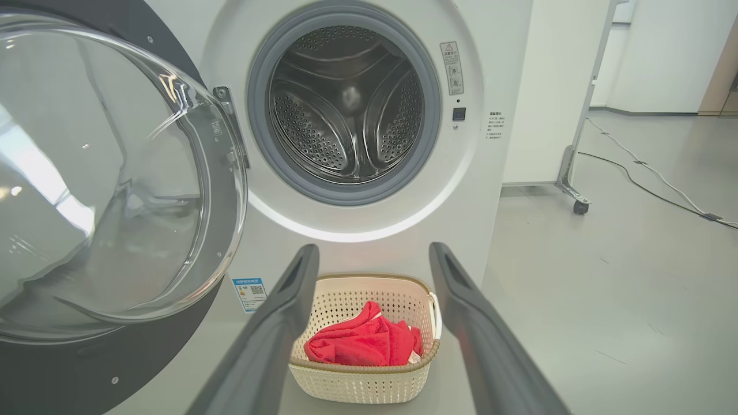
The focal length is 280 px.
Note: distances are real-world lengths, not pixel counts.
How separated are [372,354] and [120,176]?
0.418m

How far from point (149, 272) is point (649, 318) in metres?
0.970

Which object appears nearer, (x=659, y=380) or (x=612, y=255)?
(x=659, y=380)

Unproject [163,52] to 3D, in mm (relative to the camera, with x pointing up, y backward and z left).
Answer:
(199, -307, 233)

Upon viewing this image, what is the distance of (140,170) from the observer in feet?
0.945

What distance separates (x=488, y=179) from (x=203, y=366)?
0.678 metres

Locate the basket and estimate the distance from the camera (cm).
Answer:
(346, 392), 43.3 cm

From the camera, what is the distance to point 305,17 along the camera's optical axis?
0.384 m

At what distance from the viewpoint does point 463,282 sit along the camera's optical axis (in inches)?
3.31

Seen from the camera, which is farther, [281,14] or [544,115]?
[544,115]

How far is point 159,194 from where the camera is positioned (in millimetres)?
313

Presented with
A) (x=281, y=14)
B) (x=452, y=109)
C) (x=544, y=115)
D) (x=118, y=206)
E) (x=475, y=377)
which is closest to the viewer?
(x=475, y=377)

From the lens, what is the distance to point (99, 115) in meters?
0.236

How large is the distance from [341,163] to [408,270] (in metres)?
0.400

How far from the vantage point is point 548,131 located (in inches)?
41.16

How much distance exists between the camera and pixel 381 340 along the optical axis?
49.5 cm

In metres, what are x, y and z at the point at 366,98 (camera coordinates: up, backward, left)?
(0.341, -0.744, 0.003)

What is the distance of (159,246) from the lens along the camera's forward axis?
0.311 m
